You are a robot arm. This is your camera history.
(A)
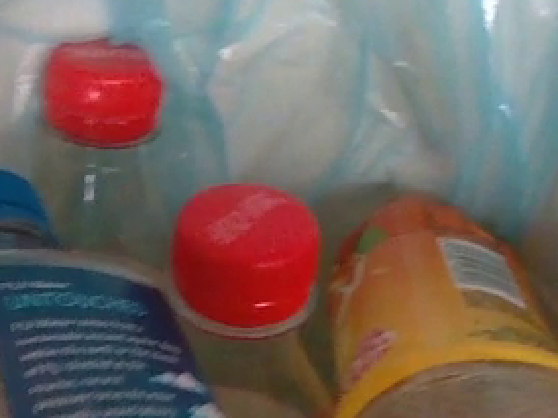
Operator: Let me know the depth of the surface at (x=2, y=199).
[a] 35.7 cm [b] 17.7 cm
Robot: [b] 17.7 cm
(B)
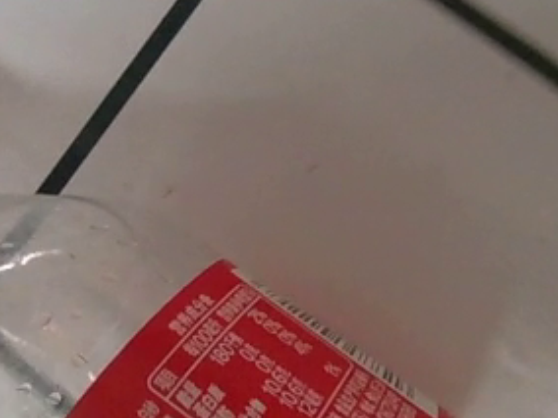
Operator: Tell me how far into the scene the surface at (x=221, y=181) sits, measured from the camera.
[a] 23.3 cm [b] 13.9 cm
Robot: [b] 13.9 cm
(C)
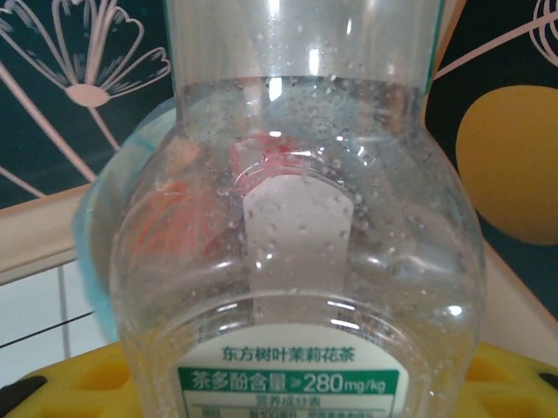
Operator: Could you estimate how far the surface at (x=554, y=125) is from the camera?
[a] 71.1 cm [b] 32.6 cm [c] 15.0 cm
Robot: [b] 32.6 cm
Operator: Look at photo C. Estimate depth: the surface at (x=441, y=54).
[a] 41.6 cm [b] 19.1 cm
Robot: [a] 41.6 cm
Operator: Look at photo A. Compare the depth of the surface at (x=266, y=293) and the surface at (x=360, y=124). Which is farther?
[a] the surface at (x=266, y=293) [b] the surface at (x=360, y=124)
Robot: [b] the surface at (x=360, y=124)
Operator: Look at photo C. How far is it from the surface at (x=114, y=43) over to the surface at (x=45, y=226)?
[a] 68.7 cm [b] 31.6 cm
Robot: [b] 31.6 cm
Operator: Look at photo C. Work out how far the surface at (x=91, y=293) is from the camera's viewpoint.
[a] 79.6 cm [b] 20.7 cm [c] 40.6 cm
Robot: [b] 20.7 cm
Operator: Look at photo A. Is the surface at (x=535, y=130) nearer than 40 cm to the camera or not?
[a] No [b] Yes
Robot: [b] Yes
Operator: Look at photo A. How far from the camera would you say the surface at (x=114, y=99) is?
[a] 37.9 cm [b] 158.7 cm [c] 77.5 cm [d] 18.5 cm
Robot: [d] 18.5 cm
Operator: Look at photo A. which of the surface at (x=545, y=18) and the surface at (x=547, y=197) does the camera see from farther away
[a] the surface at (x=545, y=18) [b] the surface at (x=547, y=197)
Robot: [b] the surface at (x=547, y=197)
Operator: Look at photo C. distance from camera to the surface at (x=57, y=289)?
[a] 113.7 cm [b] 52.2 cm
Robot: [b] 52.2 cm
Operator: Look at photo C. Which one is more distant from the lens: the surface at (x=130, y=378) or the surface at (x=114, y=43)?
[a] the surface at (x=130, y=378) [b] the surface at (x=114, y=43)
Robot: [b] the surface at (x=114, y=43)
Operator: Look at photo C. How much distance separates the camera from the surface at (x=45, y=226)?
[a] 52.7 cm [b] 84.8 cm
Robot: [a] 52.7 cm
